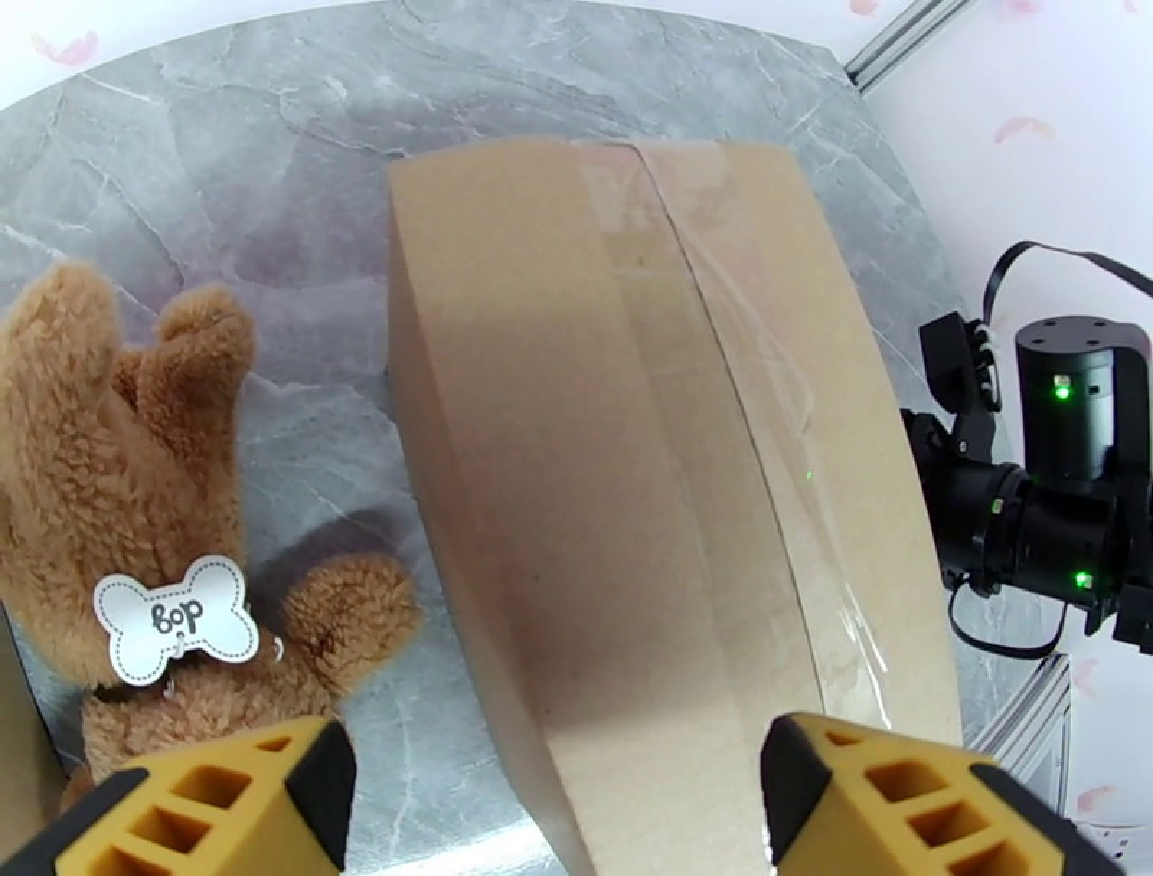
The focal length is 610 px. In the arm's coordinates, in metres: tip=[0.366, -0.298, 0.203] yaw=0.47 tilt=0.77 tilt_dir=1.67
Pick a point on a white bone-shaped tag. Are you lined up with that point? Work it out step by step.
White bone-shaped tag: at (176, 620)
Going straight down, the gripper lands at: (526, 713)
Offset right in the image ≈ -0.093 m
Offset up in the image ≈ 0.010 m
Image right, in the arm's axes = (cos(yaw), sin(yaw)) = (cos(0.47), sin(0.47)) = (0.892, 0.453)
Image up, in the arm's axes = (-sin(yaw), cos(yaw)) = (-0.453, 0.892)
Move = offset right * image right + offset up * image up = -0.093 * (0.892, 0.453) + 0.010 * (-0.453, 0.892) = (-0.087, -0.033) m
New position = tip + move = (0.366, -0.298) + (-0.087, -0.033) = (0.279, -0.331) m
Length of the move = sqrt((-0.087)^2 + (-0.033)^2) = 0.093 m
Lined up (within 0.02 m)? 0.093 >= 0.02, so no
